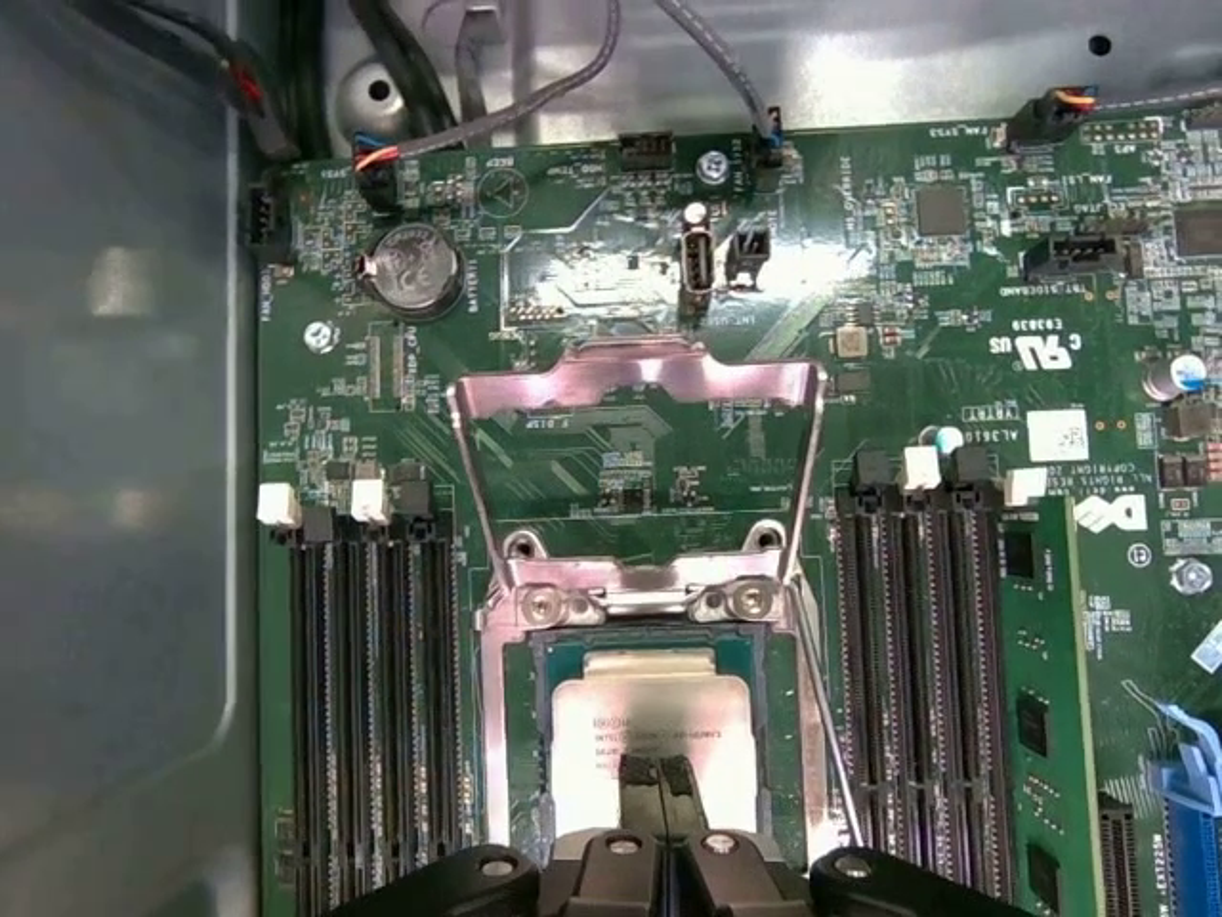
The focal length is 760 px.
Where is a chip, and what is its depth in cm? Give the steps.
Pixel: (940, 201)
Edges: (917, 211), (967, 211)
Apparent size = 967 − 917 = 50 px
True size ≈ 1.2 cm
Depth = focal length × true size ÷ apparent size = 760 × 1.2 ÷ 50 = 18.2 cm
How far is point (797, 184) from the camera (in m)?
0.176
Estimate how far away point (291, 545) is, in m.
0.165
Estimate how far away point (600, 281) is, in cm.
17.7
